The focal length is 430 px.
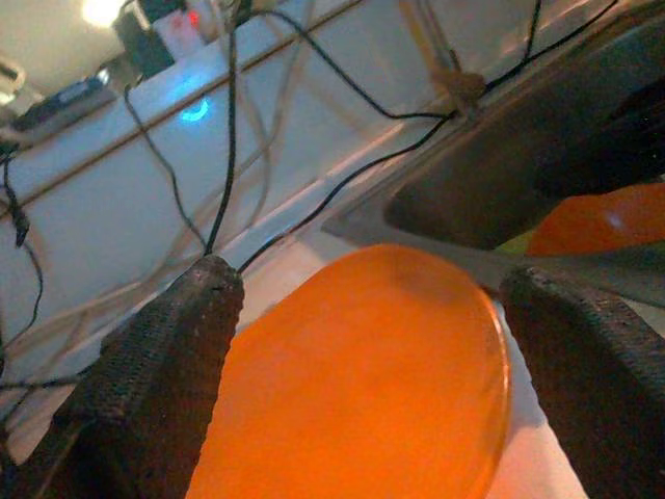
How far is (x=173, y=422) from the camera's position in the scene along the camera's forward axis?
0.067 m

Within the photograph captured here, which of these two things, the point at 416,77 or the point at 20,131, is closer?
the point at 20,131

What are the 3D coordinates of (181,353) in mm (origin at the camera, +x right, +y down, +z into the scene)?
(-25, 16, 70)

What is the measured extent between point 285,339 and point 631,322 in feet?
0.794

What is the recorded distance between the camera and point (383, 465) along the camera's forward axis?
167 millimetres

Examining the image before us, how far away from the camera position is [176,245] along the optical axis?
1.617ft

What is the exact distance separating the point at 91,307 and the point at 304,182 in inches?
11.48

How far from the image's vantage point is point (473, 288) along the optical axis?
0.204 metres

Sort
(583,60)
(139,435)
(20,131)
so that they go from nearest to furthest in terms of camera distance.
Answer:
(139,435)
(20,131)
(583,60)

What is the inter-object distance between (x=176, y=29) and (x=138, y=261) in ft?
0.916

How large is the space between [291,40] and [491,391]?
0.460 metres

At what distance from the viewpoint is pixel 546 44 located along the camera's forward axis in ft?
1.981

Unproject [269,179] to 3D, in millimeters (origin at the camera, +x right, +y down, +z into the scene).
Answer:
(-80, -94, 522)

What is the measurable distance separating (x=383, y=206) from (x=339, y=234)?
5.7cm

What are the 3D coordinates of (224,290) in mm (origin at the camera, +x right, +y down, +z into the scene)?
(-23, 7, 89)

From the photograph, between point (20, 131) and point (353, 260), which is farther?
point (20, 131)

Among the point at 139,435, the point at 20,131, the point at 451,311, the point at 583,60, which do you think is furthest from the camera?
the point at 583,60

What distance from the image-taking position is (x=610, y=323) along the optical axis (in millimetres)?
68

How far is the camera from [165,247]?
0.490 m

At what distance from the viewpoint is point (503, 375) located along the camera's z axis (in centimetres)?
15.5

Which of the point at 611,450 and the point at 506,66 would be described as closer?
the point at 611,450

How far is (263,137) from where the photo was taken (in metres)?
0.503
